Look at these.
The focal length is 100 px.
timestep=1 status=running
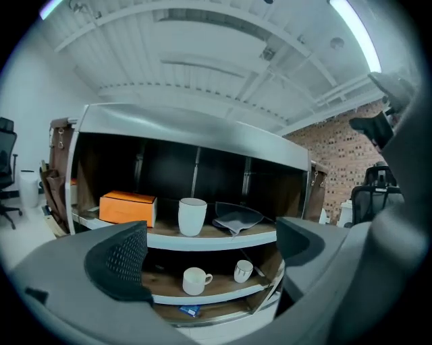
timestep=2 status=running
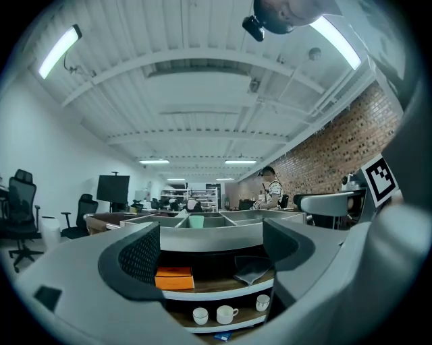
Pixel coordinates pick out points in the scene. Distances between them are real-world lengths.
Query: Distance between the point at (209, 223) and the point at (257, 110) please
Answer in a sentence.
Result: The estimated distance from the point at (257, 110) to the point at (209, 223) is 235.2 centimeters.
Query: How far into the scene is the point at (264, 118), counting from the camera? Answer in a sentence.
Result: The point at (264, 118) appears at a camera distance of 215.5 centimeters.
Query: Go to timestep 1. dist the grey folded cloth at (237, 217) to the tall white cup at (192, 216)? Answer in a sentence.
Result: The grey folded cloth at (237, 217) and the tall white cup at (192, 216) sit about 20.6 centimeters from each other.
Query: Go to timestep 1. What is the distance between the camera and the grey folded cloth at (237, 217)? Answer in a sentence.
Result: The camera is separated from the grey folded cloth at (237, 217) by 37.1 centimeters.
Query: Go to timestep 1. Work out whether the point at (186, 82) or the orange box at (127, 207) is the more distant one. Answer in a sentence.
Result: From the camera's viewpoint, the farther of the point at (186, 82) and the orange box at (127, 207) is the point at (186, 82).
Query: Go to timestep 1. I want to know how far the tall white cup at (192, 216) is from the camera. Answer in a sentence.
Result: The distance between the lens and the tall white cup at (192, 216) is 24.3 centimeters.
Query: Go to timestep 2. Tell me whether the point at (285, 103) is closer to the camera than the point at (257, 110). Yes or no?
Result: yes
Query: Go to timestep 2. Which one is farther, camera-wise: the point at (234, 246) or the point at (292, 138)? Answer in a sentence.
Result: Comparing the point at (234, 246) with the point at (292, 138), the object at greater depth is the point at (292, 138).
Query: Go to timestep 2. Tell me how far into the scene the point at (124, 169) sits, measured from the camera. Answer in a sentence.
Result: The camera's distance to the point at (124, 169) comes out to 322.1 centimeters.
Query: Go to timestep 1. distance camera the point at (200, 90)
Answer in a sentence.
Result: The z-distance from the camera to the point at (200, 90) is 209.6 centimeters.
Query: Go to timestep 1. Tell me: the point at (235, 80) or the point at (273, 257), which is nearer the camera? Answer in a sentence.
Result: Checking the point at (235, 80) against the point at (273, 257), the one with less depth is the point at (273, 257).
